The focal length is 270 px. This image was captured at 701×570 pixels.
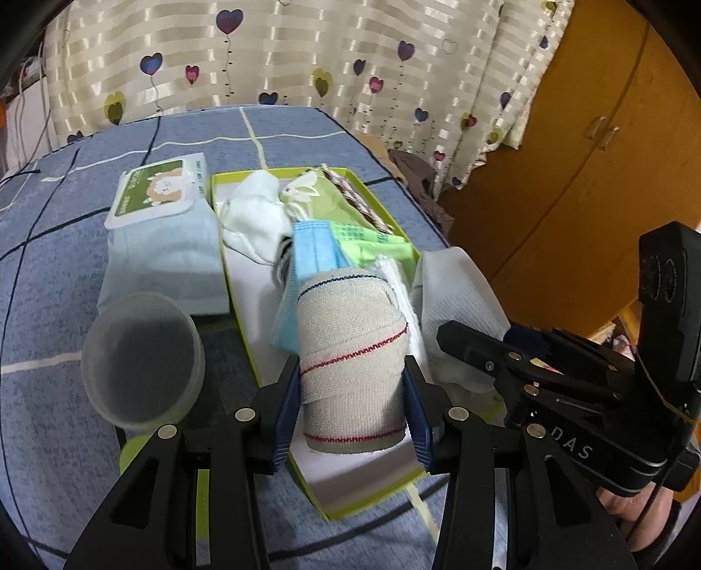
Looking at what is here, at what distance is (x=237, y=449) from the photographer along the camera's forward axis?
60 millimetres

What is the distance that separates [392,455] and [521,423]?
0.099 meters

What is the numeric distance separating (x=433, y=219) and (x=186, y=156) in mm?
656

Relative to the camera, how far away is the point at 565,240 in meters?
0.636

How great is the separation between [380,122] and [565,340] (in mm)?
787

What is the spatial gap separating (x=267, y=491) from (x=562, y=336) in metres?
0.212

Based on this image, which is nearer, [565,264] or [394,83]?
[394,83]

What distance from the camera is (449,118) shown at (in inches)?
26.66

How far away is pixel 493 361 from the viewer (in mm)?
114

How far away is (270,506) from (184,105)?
650 millimetres

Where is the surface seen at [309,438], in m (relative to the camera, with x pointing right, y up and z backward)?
(-0.015, -0.057, -0.095)

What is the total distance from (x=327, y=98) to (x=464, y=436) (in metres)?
0.706

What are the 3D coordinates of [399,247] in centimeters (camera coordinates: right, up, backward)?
(3.9, 3.5, -20.1)

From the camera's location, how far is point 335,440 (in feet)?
0.290

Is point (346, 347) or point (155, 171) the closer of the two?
point (346, 347)

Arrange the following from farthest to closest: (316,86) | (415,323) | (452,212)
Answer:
(452,212) → (316,86) → (415,323)

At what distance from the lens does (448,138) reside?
2.424 feet

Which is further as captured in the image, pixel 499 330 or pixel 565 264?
pixel 565 264

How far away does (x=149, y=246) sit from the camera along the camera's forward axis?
0.123 m

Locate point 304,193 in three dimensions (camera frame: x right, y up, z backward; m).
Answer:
(-0.038, 0.085, -0.216)

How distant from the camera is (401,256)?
7.89 inches

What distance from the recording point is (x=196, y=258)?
14.1cm

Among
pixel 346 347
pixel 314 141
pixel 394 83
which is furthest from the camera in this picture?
pixel 394 83
